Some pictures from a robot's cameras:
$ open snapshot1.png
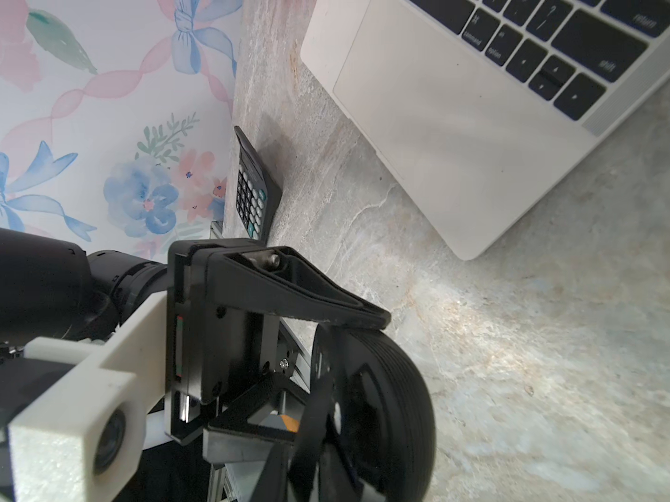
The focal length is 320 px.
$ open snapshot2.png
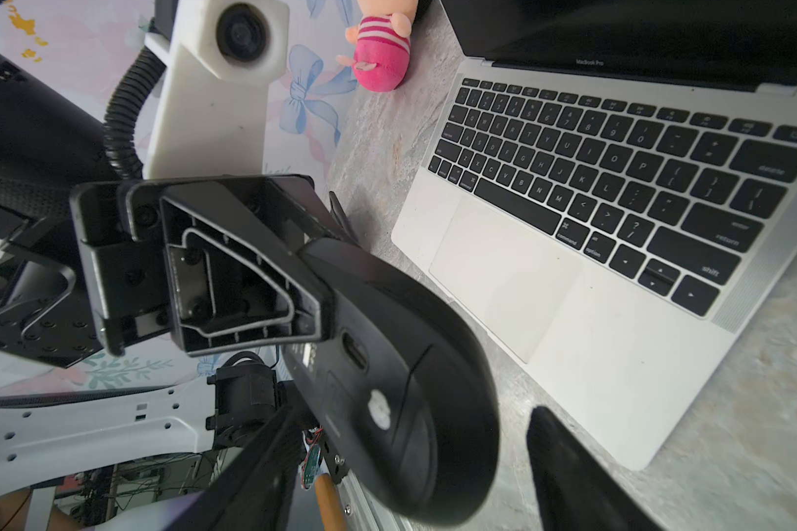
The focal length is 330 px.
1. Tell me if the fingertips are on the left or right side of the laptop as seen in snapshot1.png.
Left.
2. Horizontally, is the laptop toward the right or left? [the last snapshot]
Right.
